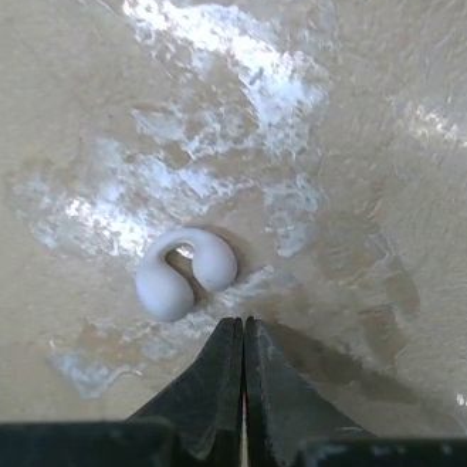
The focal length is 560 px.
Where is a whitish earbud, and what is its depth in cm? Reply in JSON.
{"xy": [163, 291], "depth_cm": 15.3}
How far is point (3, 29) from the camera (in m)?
0.17
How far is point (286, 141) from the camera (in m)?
0.14
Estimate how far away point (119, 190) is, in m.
0.16
